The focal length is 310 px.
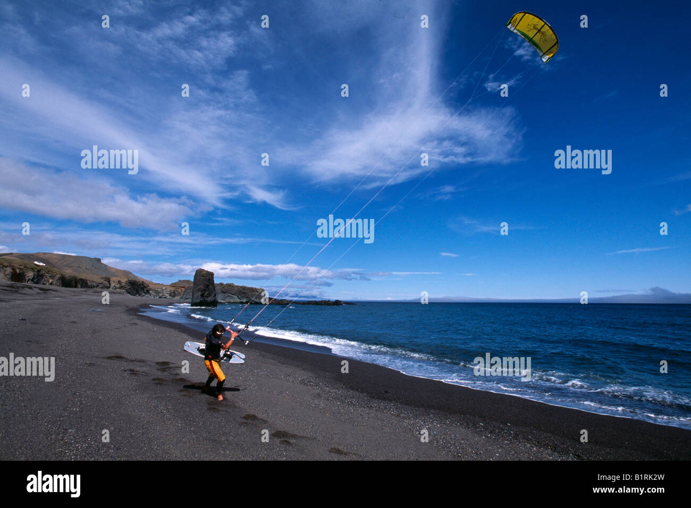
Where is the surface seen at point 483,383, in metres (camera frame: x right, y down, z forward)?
(5.73, 5.39, 13.07)

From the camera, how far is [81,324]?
20.3 m

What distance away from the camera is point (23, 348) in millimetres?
11828

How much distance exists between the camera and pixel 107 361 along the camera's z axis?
1138cm

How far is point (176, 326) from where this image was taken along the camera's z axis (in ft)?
92.1

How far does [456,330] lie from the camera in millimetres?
36781

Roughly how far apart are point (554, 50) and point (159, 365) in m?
19.1

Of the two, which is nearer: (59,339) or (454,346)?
(59,339)

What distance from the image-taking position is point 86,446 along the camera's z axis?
5.39 m

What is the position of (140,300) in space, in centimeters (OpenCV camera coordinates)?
(-5059, 1148, 7775)

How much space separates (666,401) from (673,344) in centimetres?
2414

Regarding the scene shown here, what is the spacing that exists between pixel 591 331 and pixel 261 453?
45578 millimetres

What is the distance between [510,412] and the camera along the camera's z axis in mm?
9570

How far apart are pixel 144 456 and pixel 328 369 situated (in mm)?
10006

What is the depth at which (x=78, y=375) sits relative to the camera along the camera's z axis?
30.2 ft

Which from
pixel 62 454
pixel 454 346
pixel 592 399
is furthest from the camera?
pixel 454 346

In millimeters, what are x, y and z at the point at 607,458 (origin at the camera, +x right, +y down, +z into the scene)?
(5716, 4474, 6875)

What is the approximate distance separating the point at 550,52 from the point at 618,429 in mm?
12960

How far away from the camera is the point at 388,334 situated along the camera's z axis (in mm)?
31500

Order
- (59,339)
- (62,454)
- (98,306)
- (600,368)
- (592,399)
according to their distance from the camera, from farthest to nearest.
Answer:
(98,306), (600,368), (59,339), (592,399), (62,454)

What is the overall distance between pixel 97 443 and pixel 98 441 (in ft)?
0.26
